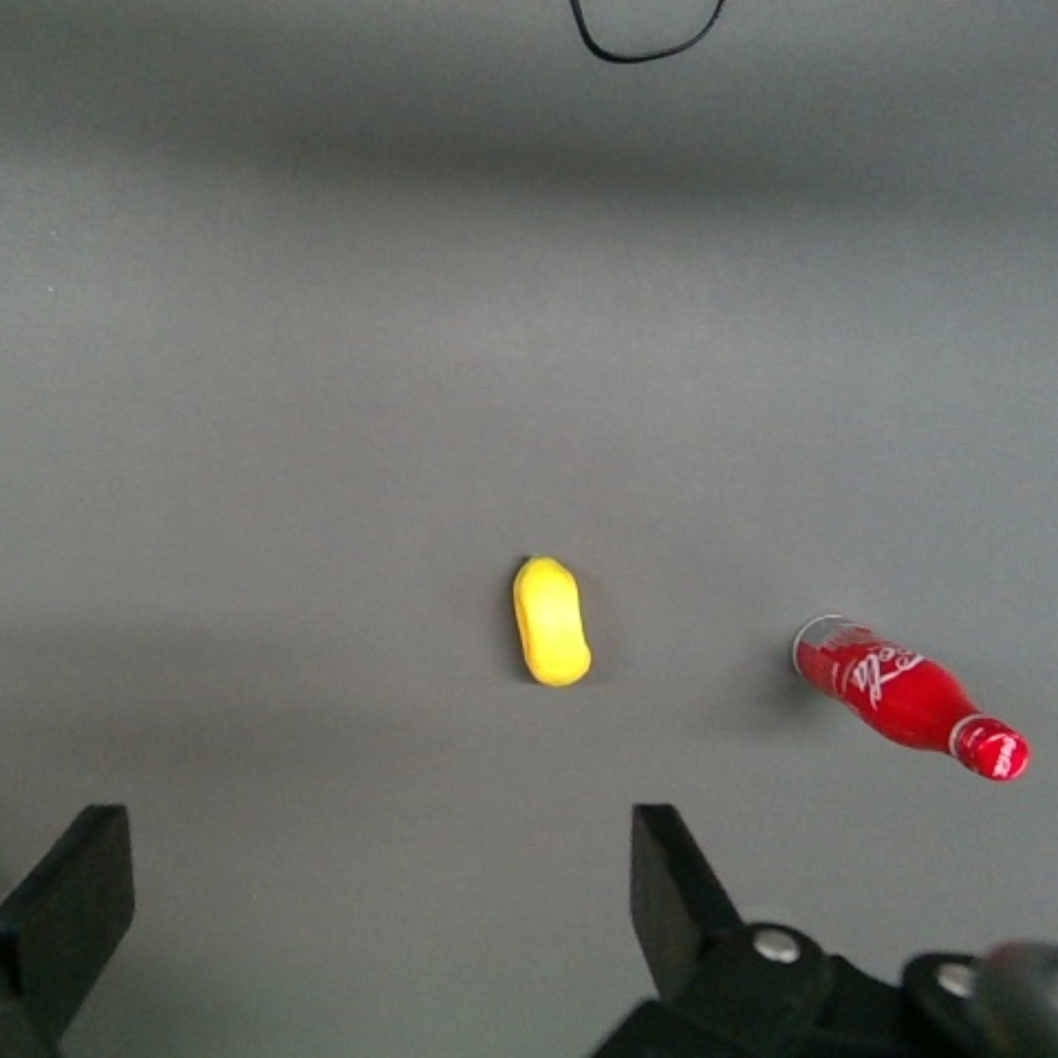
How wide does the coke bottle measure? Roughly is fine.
5 cm.
